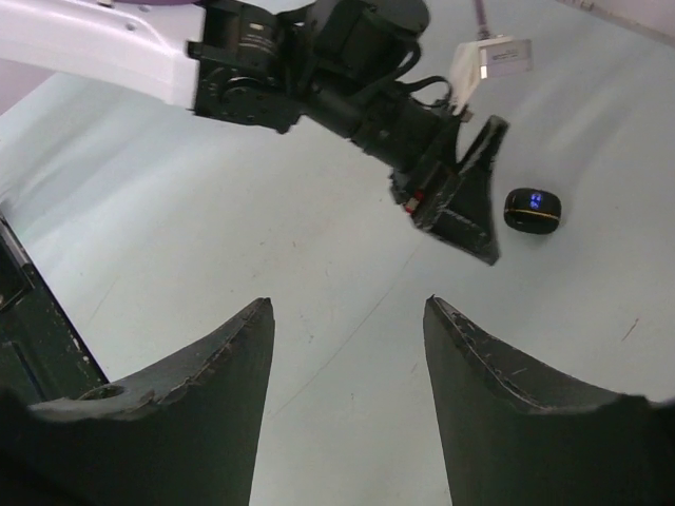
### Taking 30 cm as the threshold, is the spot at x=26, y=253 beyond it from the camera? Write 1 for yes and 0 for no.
1

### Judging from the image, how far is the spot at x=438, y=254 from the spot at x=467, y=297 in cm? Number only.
5.4

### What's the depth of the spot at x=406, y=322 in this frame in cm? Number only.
43.9

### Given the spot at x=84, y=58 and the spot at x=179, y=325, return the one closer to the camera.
spot at x=84, y=58

